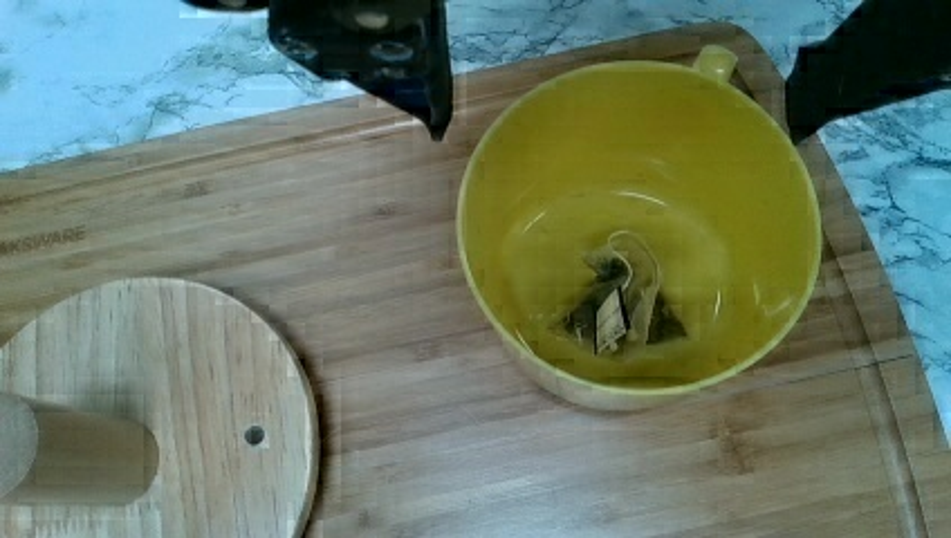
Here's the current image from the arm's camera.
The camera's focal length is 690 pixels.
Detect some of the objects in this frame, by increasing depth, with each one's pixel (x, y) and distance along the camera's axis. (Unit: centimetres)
1. tea bag: [624, 305], 25.6 cm
2. yellow mug: [680, 158], 26.0 cm
3. round wooden stand: [146, 406], 26.1 cm
4. bamboo cutting board: [333, 223], 31.0 cm

